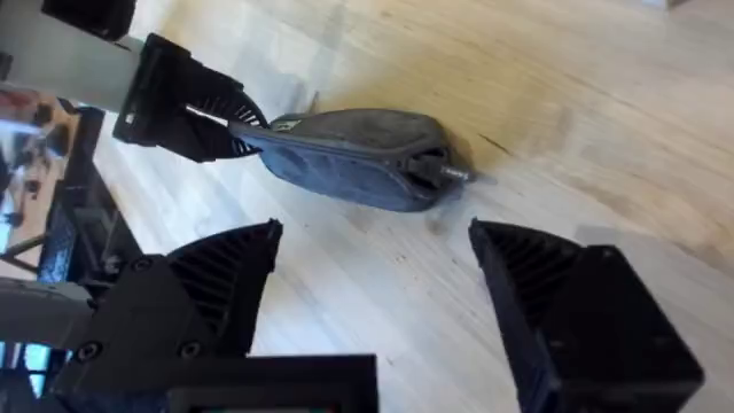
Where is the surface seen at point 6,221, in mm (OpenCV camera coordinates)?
(-1441, 85, 1651)

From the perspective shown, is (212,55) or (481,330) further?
(212,55)

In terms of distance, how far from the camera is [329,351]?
42.9 cm

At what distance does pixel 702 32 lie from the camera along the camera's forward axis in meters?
0.252

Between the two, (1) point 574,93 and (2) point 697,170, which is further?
(1) point 574,93

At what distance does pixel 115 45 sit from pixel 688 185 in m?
0.437

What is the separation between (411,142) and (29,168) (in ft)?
5.512

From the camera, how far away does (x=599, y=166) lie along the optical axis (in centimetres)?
28.1

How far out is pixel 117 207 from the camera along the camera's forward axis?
82.6 centimetres

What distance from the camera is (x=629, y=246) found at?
268 mm

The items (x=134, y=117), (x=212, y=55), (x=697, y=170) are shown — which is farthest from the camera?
(x=212, y=55)

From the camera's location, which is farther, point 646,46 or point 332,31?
point 332,31

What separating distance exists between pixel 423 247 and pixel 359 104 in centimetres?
16.1

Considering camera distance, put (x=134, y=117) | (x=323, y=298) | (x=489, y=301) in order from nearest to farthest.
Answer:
(x=489, y=301) < (x=134, y=117) < (x=323, y=298)

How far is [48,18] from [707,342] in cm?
48.0

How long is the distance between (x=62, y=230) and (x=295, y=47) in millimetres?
685

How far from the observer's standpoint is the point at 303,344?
0.455 m

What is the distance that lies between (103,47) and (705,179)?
0.442 meters

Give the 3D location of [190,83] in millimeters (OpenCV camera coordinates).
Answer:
(-168, -109, 389)

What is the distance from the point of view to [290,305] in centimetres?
47.2

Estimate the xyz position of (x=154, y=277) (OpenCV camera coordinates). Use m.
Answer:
(-0.071, 0.025, 0.137)

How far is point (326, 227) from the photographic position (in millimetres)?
445

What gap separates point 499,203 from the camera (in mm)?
324
